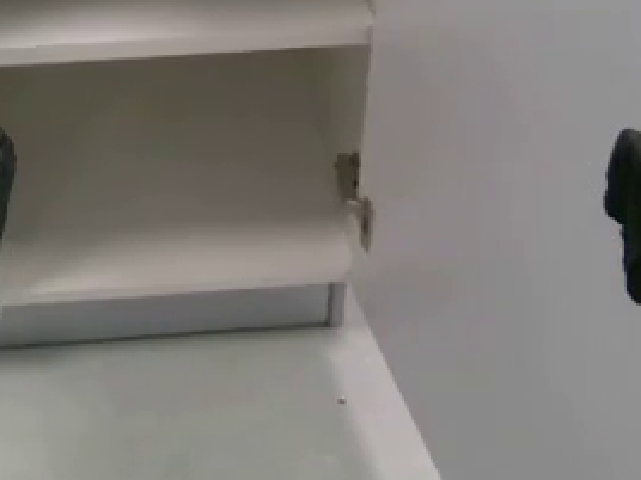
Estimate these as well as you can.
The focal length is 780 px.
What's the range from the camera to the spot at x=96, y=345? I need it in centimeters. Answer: 86.4 centimeters
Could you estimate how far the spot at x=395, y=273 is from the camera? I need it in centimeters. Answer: 67.2 centimeters
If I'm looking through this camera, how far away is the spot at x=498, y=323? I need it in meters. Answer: 0.500 meters
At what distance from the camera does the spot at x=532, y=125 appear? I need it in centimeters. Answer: 41.4 centimeters
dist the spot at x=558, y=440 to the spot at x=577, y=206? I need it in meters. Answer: 0.146 meters
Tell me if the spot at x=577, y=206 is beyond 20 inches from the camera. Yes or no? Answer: no
